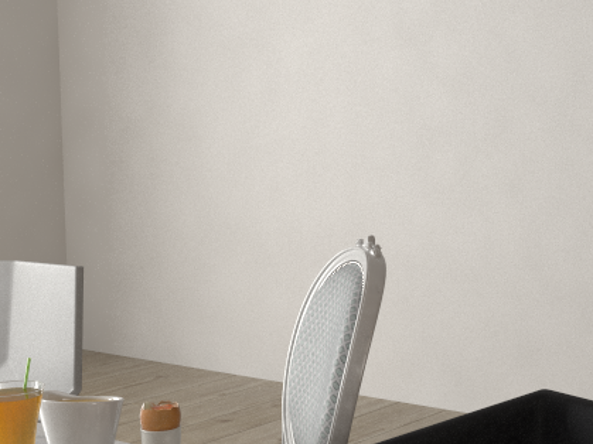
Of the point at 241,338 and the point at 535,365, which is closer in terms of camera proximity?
the point at 535,365

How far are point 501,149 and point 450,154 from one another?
20 centimetres

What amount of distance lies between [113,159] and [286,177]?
3.11 feet

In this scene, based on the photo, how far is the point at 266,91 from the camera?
4607 mm

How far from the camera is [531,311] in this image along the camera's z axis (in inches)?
155

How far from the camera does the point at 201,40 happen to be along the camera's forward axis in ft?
15.8

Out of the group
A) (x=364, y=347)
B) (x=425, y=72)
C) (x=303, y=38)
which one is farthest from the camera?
(x=303, y=38)

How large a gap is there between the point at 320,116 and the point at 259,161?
0.34m

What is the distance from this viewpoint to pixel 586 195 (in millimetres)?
3752

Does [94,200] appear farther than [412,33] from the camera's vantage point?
Yes

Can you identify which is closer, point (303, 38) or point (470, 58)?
point (470, 58)

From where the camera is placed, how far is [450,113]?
4063 mm

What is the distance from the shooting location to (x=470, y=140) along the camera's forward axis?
4.02 metres

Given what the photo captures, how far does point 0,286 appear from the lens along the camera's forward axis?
8.47ft

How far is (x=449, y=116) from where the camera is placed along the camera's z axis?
407 centimetres

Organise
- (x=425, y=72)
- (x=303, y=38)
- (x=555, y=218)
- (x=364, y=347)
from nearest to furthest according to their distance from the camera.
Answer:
(x=364, y=347), (x=555, y=218), (x=425, y=72), (x=303, y=38)

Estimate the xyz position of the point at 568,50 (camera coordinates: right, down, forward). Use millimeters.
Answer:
(826, -524, 3748)

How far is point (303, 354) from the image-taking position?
2.10 m

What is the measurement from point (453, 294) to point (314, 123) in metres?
0.82

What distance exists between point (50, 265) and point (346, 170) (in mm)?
2002

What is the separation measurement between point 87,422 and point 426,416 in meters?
2.62

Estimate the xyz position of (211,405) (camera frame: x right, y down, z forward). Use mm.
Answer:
(-286, 627, 4387)

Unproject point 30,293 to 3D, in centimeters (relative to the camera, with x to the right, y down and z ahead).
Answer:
(-52, 14, 254)
